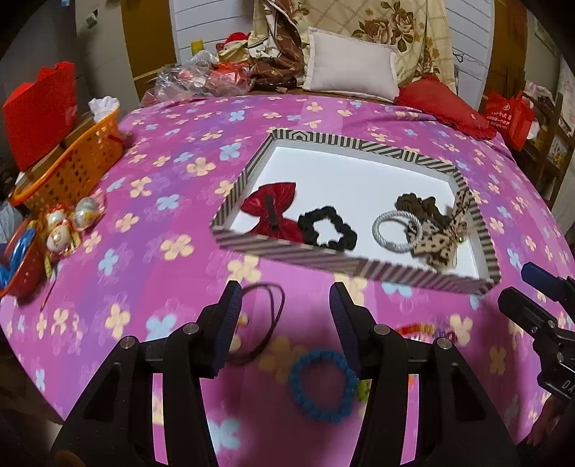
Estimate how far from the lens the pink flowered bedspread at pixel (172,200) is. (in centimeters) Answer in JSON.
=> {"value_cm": 29.5}
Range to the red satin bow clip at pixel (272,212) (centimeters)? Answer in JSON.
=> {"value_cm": 24.3}
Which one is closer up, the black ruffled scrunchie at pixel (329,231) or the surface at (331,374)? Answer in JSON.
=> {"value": "surface at (331,374)"}
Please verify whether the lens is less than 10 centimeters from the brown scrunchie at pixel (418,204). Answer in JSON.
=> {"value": false}
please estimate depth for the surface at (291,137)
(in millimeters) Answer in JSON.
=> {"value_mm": 349}
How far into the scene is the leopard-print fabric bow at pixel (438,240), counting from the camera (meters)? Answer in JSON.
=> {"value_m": 0.210}
